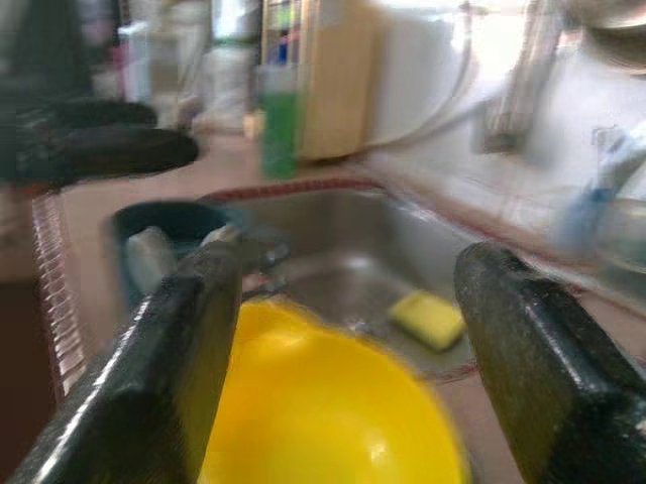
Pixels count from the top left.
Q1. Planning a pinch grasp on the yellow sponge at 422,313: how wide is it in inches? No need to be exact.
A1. 4

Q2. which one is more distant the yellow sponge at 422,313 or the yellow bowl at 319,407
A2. yellow sponge

